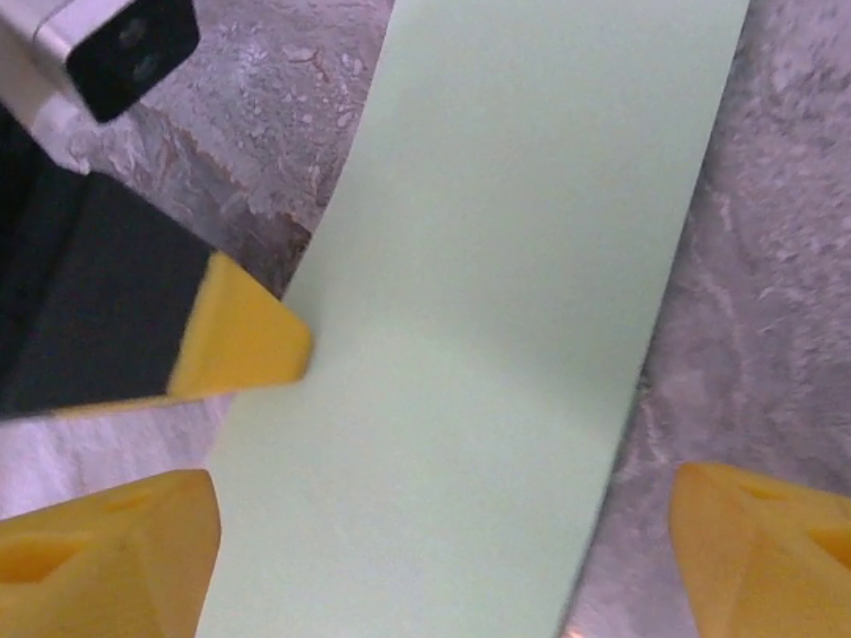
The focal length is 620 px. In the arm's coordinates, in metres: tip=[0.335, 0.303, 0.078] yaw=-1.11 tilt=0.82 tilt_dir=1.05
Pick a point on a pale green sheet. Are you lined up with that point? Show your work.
Pale green sheet: pixel (410, 492)
Where the gripper would land if it went straight down: (574, 460)
Offset right in the image ≈ -0.046 m
Offset up in the image ≈ -0.010 m
Image right, in the arm's axes = (cos(yaw), sin(yaw)) = (cos(-1.11), sin(-1.11)) = (0.445, -0.896)
Image up, in the arm's axes = (-sin(yaw), cos(yaw)) = (0.896, 0.445)
Move = offset right * image right + offset up * image up = -0.046 * (0.445, -0.896) + (-0.010) * (0.896, 0.445) = (-0.029, 0.037) m
New position = tip + move = (0.335, 0.303) + (-0.029, 0.037) = (0.306, 0.340) m
Distance to move = sqrt((-0.029)^2 + 0.037^2) = 0.047 m
Lined up (within 0.02 m)? 0.047 >= 0.02, so no
